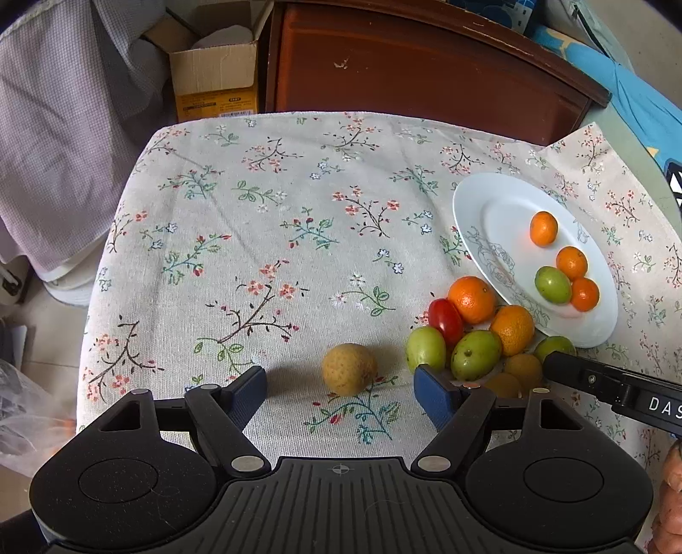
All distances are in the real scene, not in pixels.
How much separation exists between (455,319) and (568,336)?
109mm

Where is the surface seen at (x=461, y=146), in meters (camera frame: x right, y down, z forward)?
(0.138, -0.171, 0.322)

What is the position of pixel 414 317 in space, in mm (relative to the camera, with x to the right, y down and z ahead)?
(47, 15, 203)

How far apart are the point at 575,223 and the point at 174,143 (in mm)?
442

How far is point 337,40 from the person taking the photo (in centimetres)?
24.3

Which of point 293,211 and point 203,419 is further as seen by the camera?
point 293,211

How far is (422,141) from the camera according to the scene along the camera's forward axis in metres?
0.314

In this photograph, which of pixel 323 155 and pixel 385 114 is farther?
pixel 385 114

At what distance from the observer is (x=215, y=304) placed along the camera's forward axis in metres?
0.183

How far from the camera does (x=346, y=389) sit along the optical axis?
0.153 m

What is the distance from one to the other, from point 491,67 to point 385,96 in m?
0.138

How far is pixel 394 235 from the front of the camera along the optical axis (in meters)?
0.239

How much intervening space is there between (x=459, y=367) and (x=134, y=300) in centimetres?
20.2

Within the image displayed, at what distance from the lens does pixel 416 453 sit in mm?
154

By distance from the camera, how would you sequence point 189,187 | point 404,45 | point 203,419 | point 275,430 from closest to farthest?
point 203,419
point 275,430
point 189,187
point 404,45

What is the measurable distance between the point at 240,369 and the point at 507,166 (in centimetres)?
36.5

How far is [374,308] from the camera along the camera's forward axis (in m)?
0.201

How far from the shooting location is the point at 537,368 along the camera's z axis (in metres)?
0.172

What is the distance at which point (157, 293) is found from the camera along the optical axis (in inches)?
7.00

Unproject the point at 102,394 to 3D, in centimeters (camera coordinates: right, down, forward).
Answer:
(-13.4, 5.6, 13.4)

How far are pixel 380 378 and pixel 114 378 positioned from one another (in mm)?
155

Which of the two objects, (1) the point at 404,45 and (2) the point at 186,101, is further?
(2) the point at 186,101

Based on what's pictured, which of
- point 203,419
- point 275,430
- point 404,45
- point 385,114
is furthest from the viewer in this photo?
point 385,114
